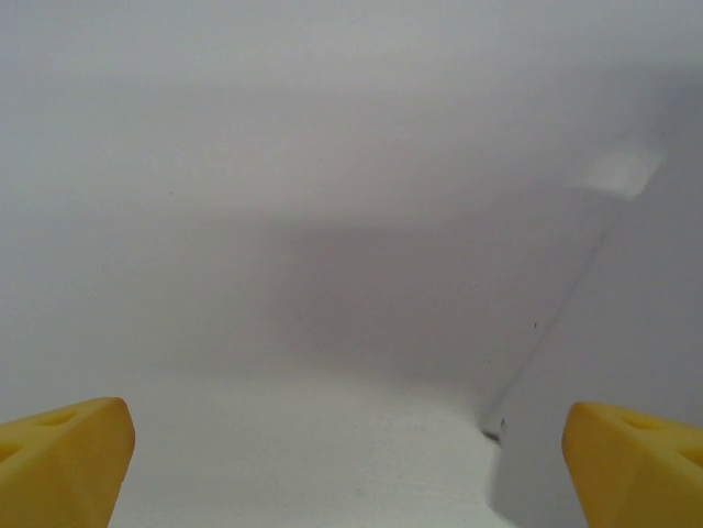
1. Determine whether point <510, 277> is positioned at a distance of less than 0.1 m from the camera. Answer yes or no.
No.
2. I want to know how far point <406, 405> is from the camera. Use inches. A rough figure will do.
Point <406, 405> sits about 9 in away.
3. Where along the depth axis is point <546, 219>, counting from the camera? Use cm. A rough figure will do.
I'd say 26 cm.
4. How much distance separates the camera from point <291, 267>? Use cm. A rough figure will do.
It's about 25 cm away.
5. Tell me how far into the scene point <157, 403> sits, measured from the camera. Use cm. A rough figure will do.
Estimated at 23 cm.
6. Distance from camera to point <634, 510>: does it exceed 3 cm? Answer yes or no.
Yes.
